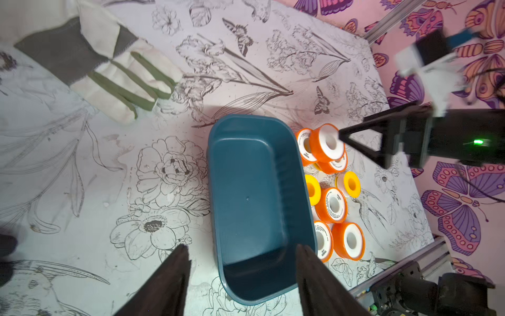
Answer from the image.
Does the distance from the fingertips to the labelled spool at (302, 135), in a straight line, come to more than 50 cm? Write 1 for yes and 0 for no.
Answer:
0
Should a helper move the orange sealing tape spool at (348, 235) left or right, as seen here, to put it in line with the gripper?
Answer:
left
To line up with the orange white-faced spool at (327, 146), does the gripper go right or left?
Answer:
right
relative to the labelled spool at (302, 135), is the orange sealing tape spool at (348, 235) down or up in the photo
Answer:
down
